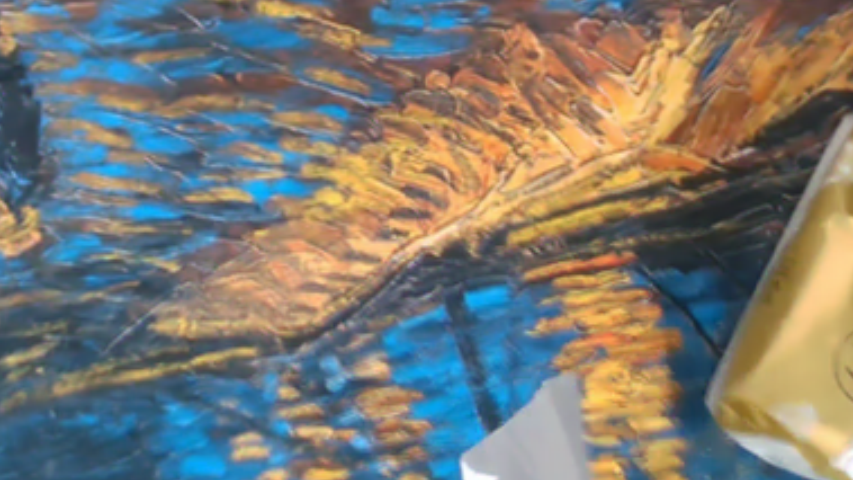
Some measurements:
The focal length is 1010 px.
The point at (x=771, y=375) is 4.9 cm above the table.
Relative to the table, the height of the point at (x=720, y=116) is 0.0 cm.
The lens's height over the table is 41.3 cm.
